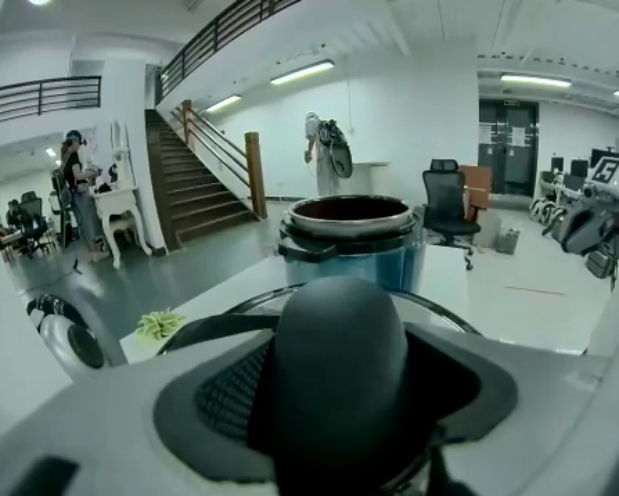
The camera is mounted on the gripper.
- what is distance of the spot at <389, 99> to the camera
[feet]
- I'd estimate 8.4 feet.
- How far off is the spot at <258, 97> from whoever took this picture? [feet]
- Depth: 12.7 feet.
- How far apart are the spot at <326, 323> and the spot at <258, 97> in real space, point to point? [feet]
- 16.8 feet or so.
